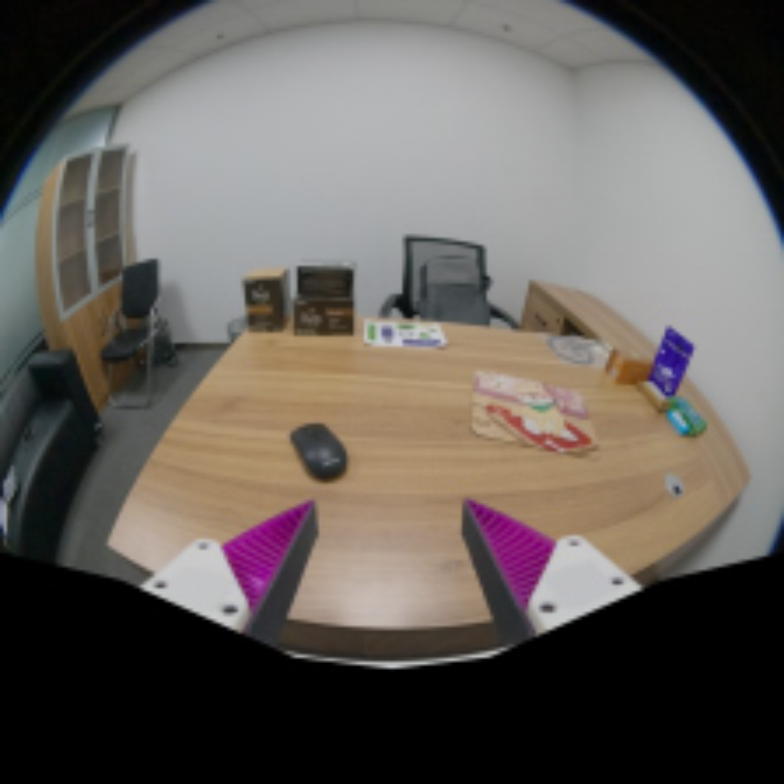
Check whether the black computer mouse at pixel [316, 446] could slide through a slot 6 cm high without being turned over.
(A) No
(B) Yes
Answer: (B)
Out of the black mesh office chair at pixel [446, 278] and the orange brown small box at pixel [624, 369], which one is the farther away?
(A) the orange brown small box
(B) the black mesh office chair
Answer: (B)
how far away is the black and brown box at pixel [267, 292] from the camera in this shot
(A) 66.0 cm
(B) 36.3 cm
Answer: (A)
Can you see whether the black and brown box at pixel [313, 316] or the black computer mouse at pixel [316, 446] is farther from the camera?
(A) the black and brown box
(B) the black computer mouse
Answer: (A)
